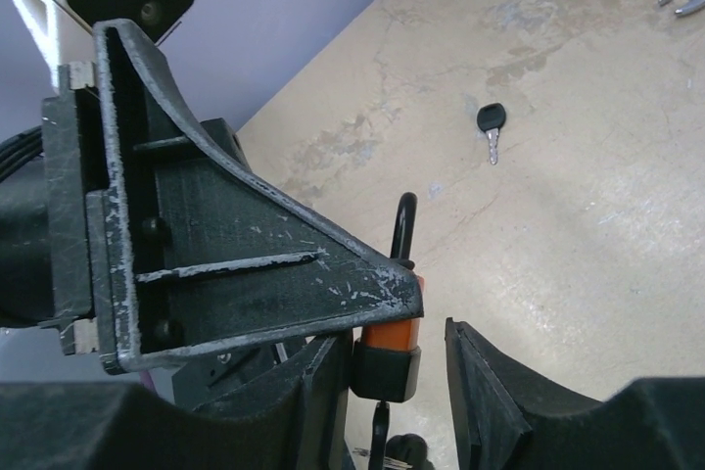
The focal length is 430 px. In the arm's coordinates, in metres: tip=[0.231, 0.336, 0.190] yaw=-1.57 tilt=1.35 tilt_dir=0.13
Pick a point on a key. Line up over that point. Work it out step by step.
Key: at (491, 117)
Going straight down, the gripper lands at: (399, 316)
Gap right in the image ≈ 0.001 m
Gap up in the image ≈ 0.237 m
Image right, in the arm's axes = (cos(yaw), sin(yaw)) = (cos(-1.57), sin(-1.57)) = (0.001, -1.000)
Image up, in the arm's axes = (-sin(yaw), cos(yaw)) = (1.000, 0.001)
Move = gap right × image right + gap up × image up = 0.001 × (0.001, -1.000) + 0.237 × (1.000, 0.001) = (0.237, -0.001) m
New position = tip + move = (0.231, 0.336) + (0.237, -0.001) = (0.468, 0.335) m
Distance to move = √(0.237² + (-0.001)²) = 0.237 m
Lined up before moving (within 0.02 m)? 0.237 ≥ 0.02, so no
